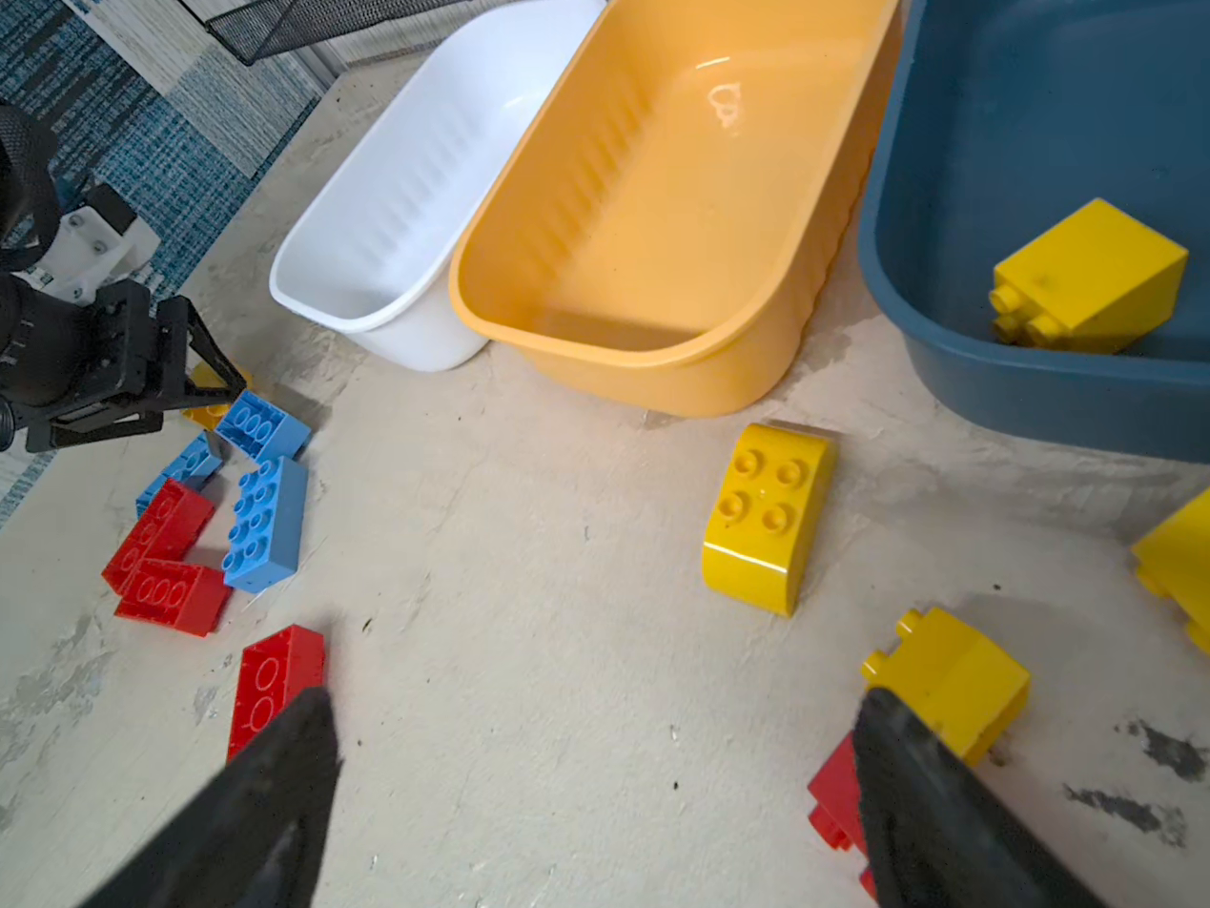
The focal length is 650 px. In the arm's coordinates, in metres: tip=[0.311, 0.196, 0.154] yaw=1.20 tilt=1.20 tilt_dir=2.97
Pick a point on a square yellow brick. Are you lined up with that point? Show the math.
Square yellow brick: at (769, 505)
Going straight down, the gripper lands at: (803, 829)
Offset right in the picture ≈ 0.012 m (measured parallel to the ground, though from here the point appears left of the landing spot)
Offset up in the picture ≈ 0.086 m
Picture right, in the arm's axes = (cos(yaw), sin(yaw)) = (cos(1.20), sin(1.20)) = (0.362, 0.932)
Picture up, in the arm's axes = (-sin(yaw), cos(yaw)) = (-0.932, 0.362)
Move = offset right · picture right + offset up · picture up = 0.012 · (0.362, 0.932) + 0.086 · (-0.932, 0.362) = (-0.076, 0.042) m
Target = tip + move = (0.311, 0.196) + (-0.076, 0.042) = (0.235, 0.238) m
Length of the move = √((-0.076)² + 0.042²) = 0.087 m
Lined up (within 0.02 m)? 0.087 ≥ 0.02, so no
